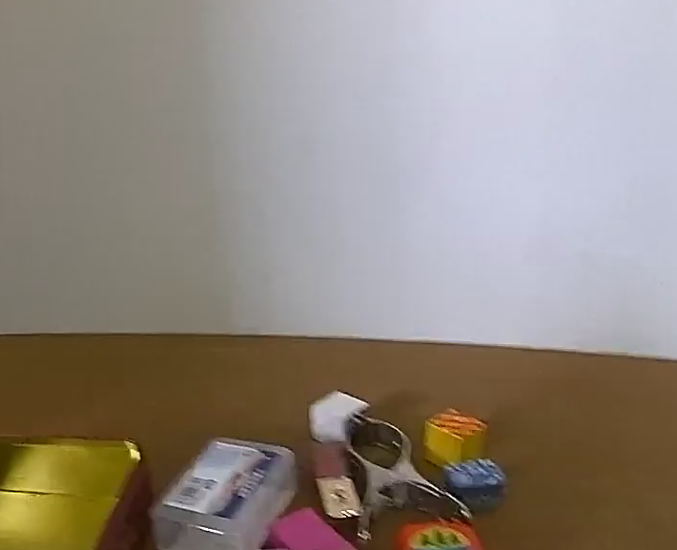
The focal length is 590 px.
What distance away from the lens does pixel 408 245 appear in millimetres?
554

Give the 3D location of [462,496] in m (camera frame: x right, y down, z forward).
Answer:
(0.078, 0.133, 0.337)

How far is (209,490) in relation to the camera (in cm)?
30.8

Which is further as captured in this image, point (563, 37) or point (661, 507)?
point (563, 37)

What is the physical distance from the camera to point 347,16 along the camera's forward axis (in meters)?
0.468

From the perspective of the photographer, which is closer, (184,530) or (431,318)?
(184,530)

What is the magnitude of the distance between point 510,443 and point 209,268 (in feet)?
1.141

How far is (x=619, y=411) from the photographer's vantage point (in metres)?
0.439

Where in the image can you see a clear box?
(229, 497)

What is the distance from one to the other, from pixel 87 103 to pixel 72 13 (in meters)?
0.096

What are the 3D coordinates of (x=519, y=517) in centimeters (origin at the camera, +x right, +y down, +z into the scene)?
(11.4, 14.6, 33.1)

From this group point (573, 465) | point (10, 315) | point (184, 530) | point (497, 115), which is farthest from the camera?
point (10, 315)

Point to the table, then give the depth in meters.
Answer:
(670, 465), 0.372 meters

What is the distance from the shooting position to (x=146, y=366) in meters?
0.514

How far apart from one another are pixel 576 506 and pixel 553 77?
13.72 inches

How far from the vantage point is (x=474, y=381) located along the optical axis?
47.5 cm

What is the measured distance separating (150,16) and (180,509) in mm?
428

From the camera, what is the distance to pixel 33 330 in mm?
657

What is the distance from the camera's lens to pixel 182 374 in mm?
497
